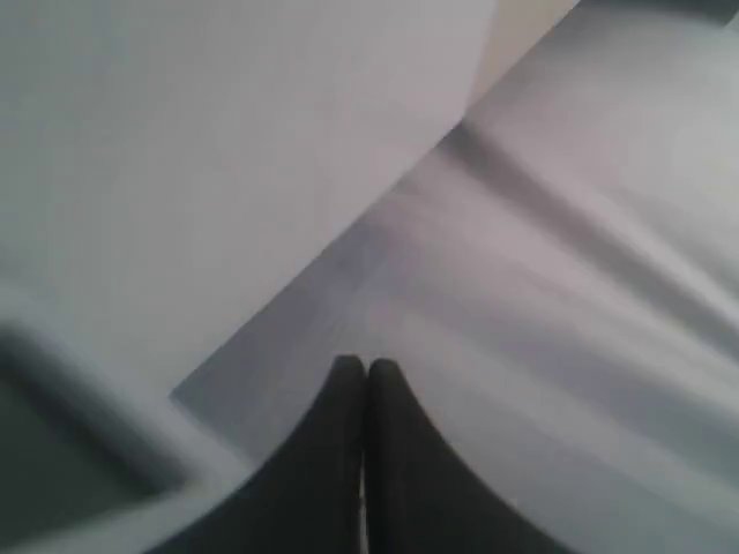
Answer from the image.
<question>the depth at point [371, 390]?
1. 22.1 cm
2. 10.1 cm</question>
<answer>2</answer>
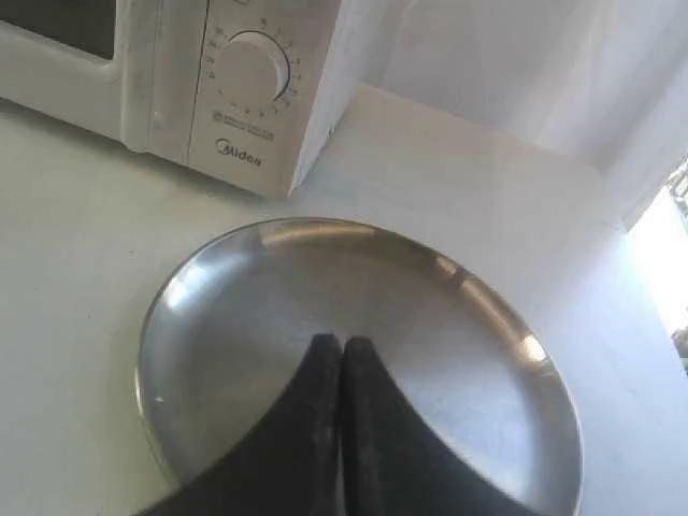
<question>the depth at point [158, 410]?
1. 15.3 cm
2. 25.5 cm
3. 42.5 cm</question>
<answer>2</answer>
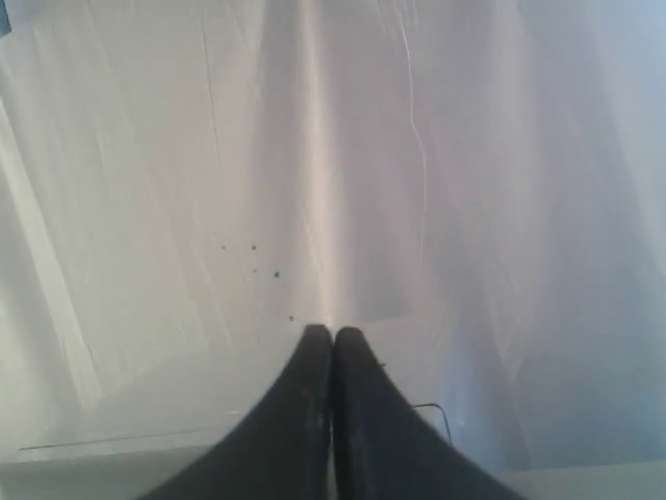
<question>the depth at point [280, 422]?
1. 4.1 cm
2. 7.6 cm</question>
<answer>2</answer>
